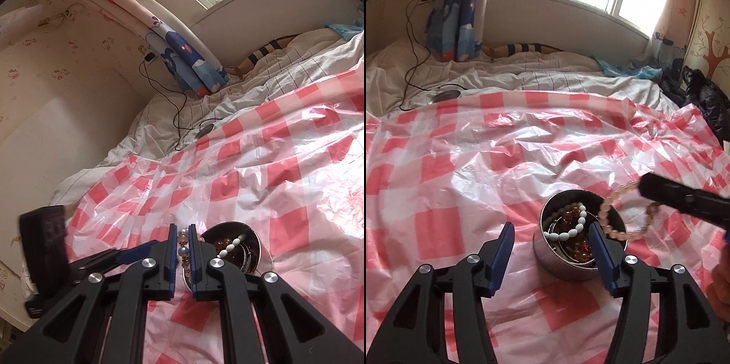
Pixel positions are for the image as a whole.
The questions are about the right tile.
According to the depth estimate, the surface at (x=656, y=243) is 0.206 m from the camera.
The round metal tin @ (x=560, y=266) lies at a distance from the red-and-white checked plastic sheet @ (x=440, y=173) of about 0.189 m.
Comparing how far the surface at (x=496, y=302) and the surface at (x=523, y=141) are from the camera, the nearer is the surface at (x=496, y=302).
